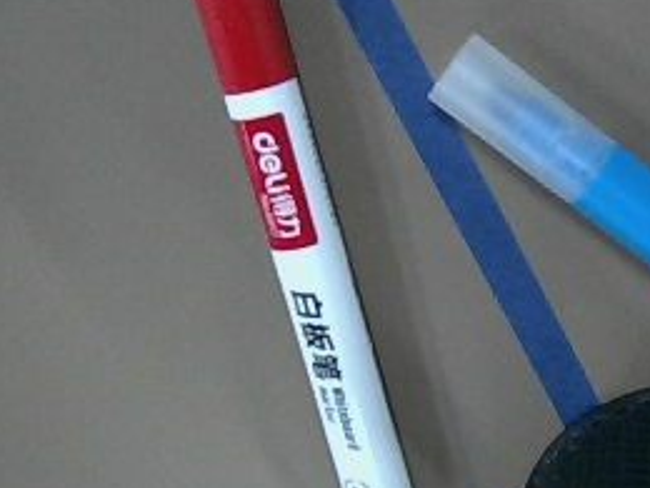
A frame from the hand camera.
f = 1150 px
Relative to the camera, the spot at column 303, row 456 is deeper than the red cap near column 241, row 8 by 0.048 m.
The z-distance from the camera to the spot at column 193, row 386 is 0.275 m.
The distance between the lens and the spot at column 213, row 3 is 0.228 m.
